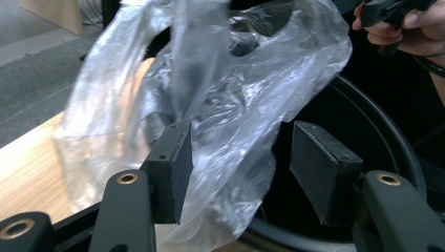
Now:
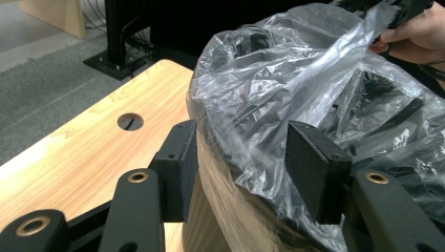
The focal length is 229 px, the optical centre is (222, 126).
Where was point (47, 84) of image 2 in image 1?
[44, 79]
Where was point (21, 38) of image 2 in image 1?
[18, 33]
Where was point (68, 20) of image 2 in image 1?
[66, 16]
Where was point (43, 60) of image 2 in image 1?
[40, 56]
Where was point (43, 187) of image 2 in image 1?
[30, 174]
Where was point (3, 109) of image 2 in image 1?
[0, 103]
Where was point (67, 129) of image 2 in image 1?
[55, 122]
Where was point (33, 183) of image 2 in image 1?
[20, 170]
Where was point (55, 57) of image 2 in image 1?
[51, 53]
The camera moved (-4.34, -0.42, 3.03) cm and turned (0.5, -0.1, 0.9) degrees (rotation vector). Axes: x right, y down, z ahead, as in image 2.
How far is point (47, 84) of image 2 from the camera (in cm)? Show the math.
Match in image 1: (44, 79)
Lens distortion: small
Corrected for the turn = (44, 79) rotated by (-0.5, 0.1, -0.9) degrees = (44, 84)
Disparity in x = 44 − 47 = -3 px, too small to triangulate
Estimated depth ≈ 131.6 cm
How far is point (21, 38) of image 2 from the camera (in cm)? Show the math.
Match in image 1: (18, 33)
Lens distortion: small
Corrected for the turn = (18, 33) rotated by (-0.5, 0.1, -0.9) degrees = (18, 39)
Disparity in x = 18 − 21 = -3 px, too small to triangulate
Estimated depth ≈ 153.4 cm
